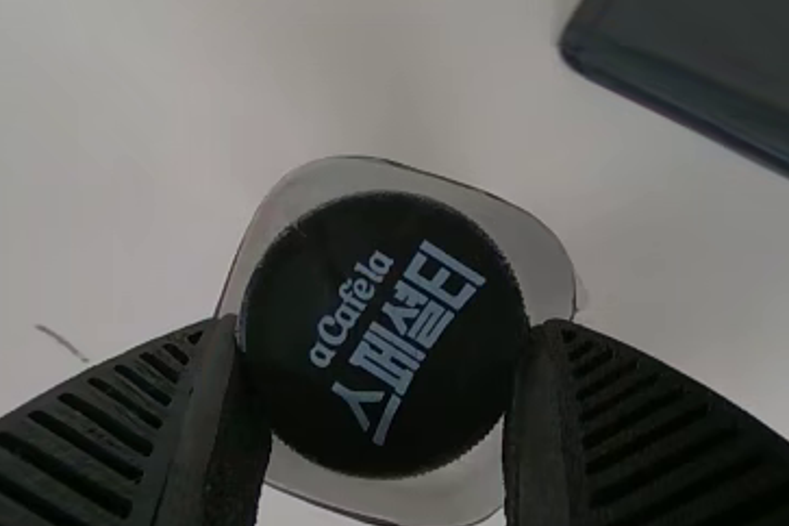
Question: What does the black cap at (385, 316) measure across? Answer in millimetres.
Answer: 36 mm

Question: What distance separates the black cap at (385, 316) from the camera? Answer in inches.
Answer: 4.3 in

